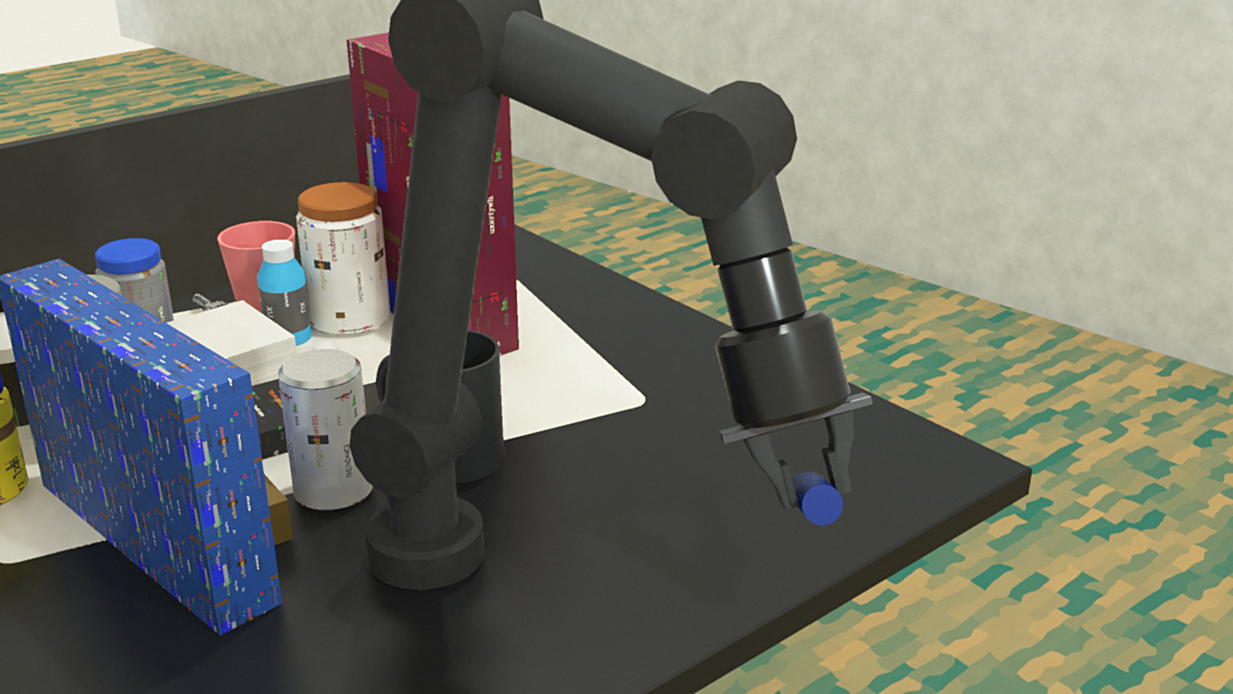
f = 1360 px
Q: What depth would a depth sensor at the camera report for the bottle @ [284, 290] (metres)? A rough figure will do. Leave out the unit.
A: 1.4
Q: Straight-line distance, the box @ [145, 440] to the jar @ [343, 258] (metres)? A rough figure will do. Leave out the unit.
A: 0.4
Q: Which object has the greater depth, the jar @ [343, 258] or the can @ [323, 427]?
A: jar
